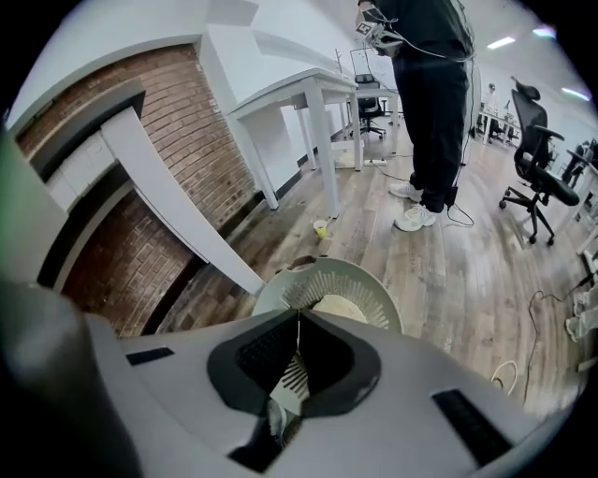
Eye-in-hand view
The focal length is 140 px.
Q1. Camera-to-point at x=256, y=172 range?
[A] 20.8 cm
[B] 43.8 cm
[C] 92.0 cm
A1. C

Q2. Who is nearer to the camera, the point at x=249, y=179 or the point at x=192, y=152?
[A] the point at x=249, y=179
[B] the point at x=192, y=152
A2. B

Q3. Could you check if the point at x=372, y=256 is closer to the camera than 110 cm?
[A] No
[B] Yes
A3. B

